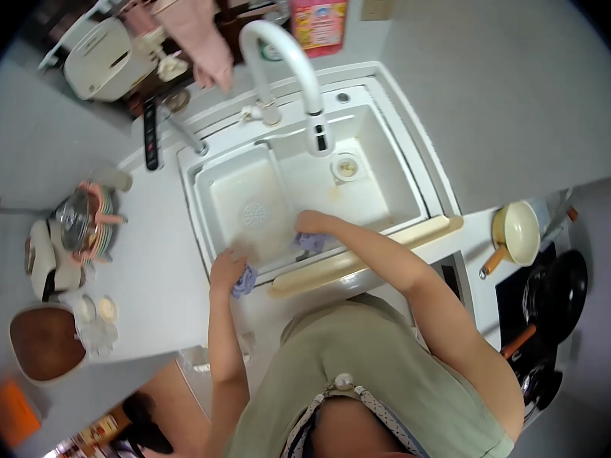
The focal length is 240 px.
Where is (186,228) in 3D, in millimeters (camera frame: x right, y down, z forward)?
(-319, -5, 572)

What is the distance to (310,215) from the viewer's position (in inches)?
20.21

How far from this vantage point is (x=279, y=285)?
529mm

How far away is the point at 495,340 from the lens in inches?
20.19

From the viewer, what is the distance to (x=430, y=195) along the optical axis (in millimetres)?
559

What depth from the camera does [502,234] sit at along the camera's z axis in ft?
1.580

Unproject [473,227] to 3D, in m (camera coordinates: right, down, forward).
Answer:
(0.459, -0.013, 0.524)

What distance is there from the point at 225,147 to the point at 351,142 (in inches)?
18.69

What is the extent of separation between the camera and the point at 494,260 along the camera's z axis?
431 millimetres

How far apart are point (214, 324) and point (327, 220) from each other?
305mm

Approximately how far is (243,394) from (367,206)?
651 millimetres

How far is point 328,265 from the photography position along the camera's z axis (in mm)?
535

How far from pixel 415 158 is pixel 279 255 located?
1.572 ft

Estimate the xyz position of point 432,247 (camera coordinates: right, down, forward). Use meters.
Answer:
(0.336, 0.045, 0.556)

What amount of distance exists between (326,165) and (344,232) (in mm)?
424

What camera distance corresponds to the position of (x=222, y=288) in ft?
1.403

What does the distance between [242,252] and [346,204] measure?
365 mm

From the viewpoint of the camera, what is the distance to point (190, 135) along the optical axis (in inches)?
20.85

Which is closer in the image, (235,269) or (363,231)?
(363,231)
